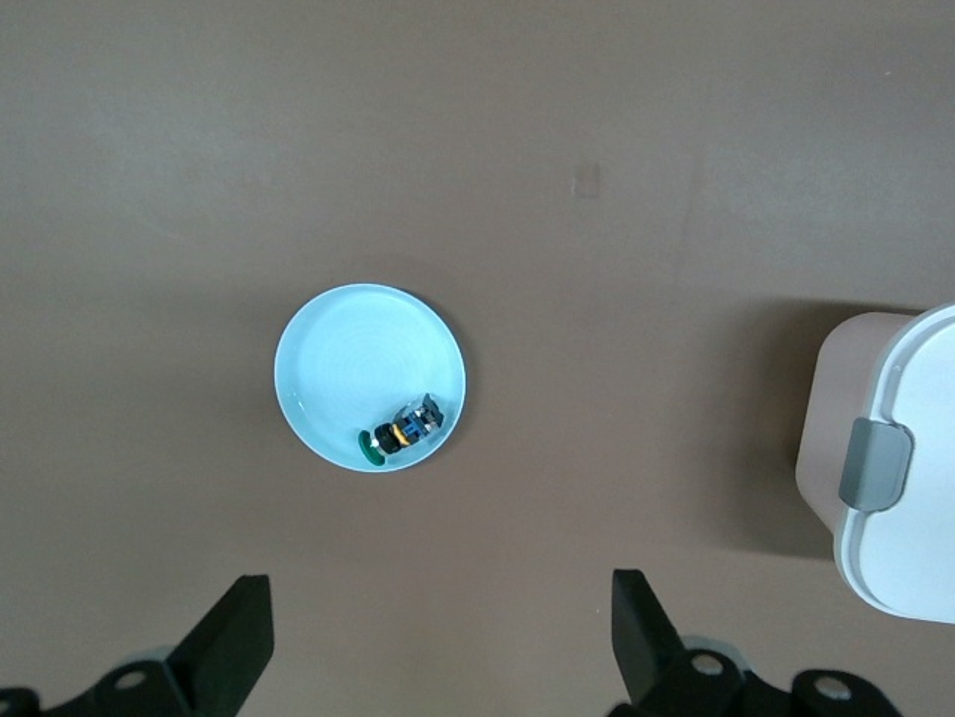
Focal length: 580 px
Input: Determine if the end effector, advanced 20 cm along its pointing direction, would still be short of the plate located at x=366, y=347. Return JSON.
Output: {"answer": true}
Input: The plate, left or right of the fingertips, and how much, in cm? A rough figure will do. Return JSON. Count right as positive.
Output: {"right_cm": -10}
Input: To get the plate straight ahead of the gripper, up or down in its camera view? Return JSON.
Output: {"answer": "up"}
